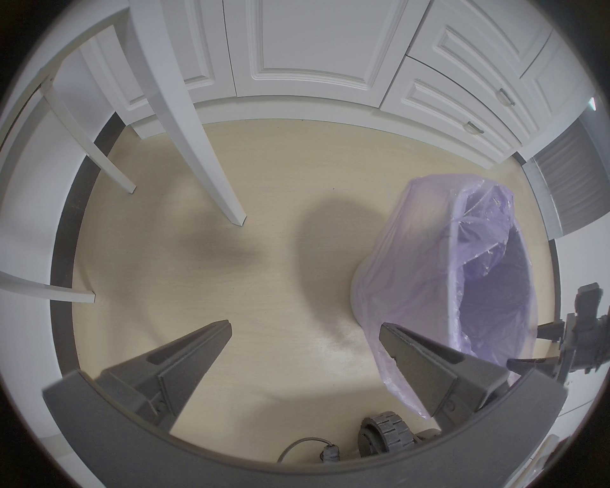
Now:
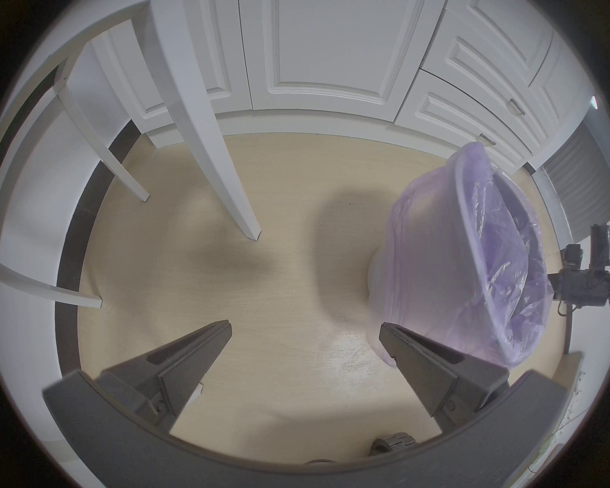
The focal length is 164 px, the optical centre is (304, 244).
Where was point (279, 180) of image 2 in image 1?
[264, 167]
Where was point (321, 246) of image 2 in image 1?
[305, 230]
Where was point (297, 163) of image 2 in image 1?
[282, 149]
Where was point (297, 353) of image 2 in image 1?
[284, 334]
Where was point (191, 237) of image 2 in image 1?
[178, 226]
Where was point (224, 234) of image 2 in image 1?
[210, 222]
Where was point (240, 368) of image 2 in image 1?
[231, 350]
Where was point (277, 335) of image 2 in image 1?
[265, 317]
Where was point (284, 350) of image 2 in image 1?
[272, 331]
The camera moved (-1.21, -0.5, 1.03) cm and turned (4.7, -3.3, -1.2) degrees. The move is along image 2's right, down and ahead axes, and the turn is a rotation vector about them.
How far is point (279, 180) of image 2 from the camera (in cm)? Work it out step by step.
Match in image 1: (264, 167)
Lens distortion: small
Corrected for the turn = (264, 167) rotated by (-4.7, 3.3, 1.2) degrees = (276, 183)
Parallax in x = 276 - 279 = -3 px, too small to triangulate
Estimated depth: about 38.5 cm
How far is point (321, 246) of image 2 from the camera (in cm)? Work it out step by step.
Match in image 1: (305, 230)
Lens distortion: small
Corrected for the turn = (305, 230) rotated by (-4.7, 3.3, 1.2) degrees = (315, 244)
Parallax in x = 315 - 321 = -6 px, too small to triangulate
Estimated depth: about 33.5 cm
